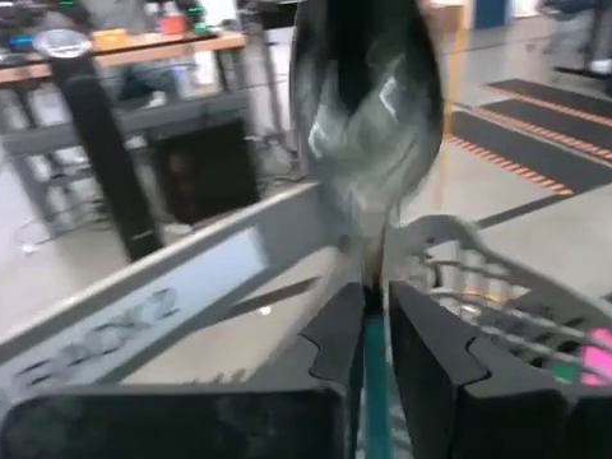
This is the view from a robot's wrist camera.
- What's the z-distance of the point at <56, 225> from the camera?
1: 8 feet 2: 32 feet 3: 16 feet
- 1: 8 feet
- Compared with the blue-handled spoon at <362, 89>, is the point at <32, 272> closer to the camera?
1: Yes 2: No
- 2: No
- Distance of the point at <450, 198> from the lens?
1: 7 feet 2: 32 feet 3: 15 feet
- 1: 7 feet
- Is the point at <37, 128> nearer to the camera than the point at <584, 97>, or the other way round?
1: the point at <37, 128> 2: the point at <584, 97>
- 1: the point at <37, 128>
- Estimate the camera's range to the point at <27, 255>.
1: 28 feet 2: 7 feet 3: 14 feet 4: 4 feet
- 2: 7 feet
- How far does the point at <47, 194> lie from the point of view of this shot?
1: 33 feet 2: 12 feet 3: 8 feet 4: 20 feet
- 3: 8 feet
